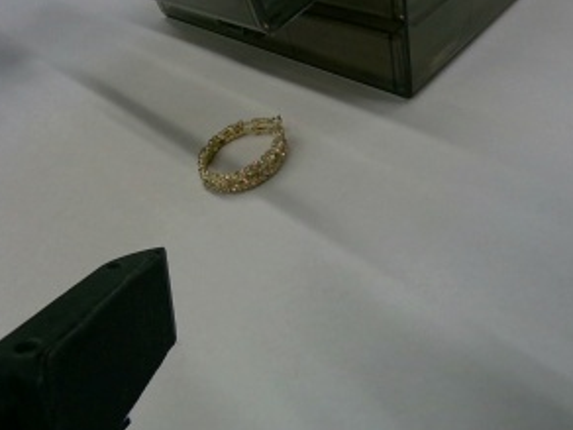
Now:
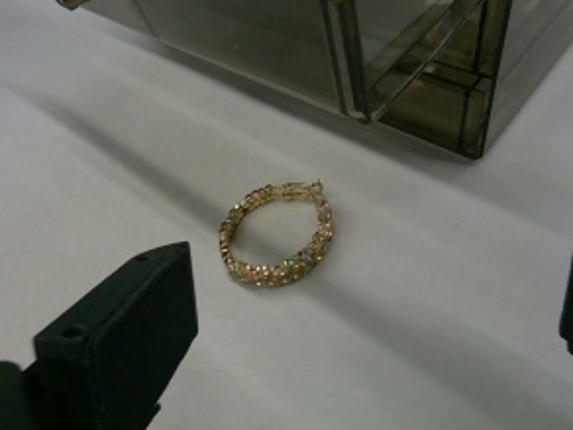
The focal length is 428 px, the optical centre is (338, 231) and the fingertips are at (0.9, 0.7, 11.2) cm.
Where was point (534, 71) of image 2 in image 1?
[463, 24]
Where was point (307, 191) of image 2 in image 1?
[270, 125]
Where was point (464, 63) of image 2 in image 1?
[386, 12]
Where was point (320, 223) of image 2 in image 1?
[275, 144]
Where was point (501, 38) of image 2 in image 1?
out of view
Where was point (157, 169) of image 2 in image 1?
[160, 118]
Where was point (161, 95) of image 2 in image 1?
[170, 65]
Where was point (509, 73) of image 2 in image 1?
[424, 17]
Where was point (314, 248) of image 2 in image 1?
[267, 159]
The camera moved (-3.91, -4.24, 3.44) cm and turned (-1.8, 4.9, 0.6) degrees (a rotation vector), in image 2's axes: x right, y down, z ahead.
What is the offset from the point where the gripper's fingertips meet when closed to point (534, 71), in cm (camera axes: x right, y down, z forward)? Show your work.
Same point in image 1: (463, 24)
Lens distortion: small
With the camera's turn undone = (463, 24) rotated by (1.8, -4.9, -0.6) degrees = (424, 11)
Parallax in x = 424 - 534 = -110 px
Pixels from centre = 424 - 338 = 86 px
Depth = (focal length * move right - pixels from centre * move ahead) / parallax = (428 * (-3.91) - 86 * 3.44) / (-110) = (-1673.48 - 295.84) / (-110) = -1969.32 / (-110) = 17.9 cm
Right of the camera = (x - centre x) * depth / focal length = (534 - 338) * 17.9 / 428 = 8.2 cm
Down from the camera = (y - centre y) * depth / focal length = (71 - 231) * 17.9 / 428 = -6.7 cm
Offset = (right, down, depth) - fingertips = (8.2, -6.7, 17.9) - (0.9, 0.7, 11.2) = (7.3, -7.4, 6.7) cm
Between the fingers? no
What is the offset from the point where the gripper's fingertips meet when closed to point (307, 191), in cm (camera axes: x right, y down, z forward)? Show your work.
Same point in image 1: (270, 125)
Lens distortion: small
With the camera's turn undone = (270, 125) rotated by (1.8, -4.9, -0.6) degrees = (230, 110)
Parallax in y = 110 - 191 = -81 px
Pixels from centre = 110 - 231 = -121 px
Depth = (focal length * move down - pixels from centre * move ahead) / parallax = (428 * (-4.24) - (-121) * 3.44) / (-81) = (-1814.72 - (-416.24)) / (-81) = -1398.48 / (-81) = 17.3 cm
Right of the camera = (x - centre x) * depth / focal length = (307 - 338) * 17.3 / 428 = -1.3 cm
Down from the camera = (y - centre y) * depth / focal length = (191 - 231) * 17.3 / 428 = -1.6 cm
Offset = (right, down, depth) - fingertips = (-1.3, -1.6, 17.3) - (0.9, 0.7, 11.2) = (-2.2, -2.3, 6.1) cm
Between the fingers? no
